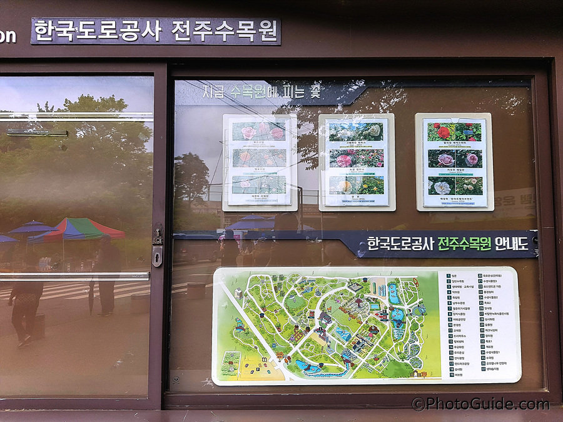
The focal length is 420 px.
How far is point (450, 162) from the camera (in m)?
1.430
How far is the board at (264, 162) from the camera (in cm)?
143.3
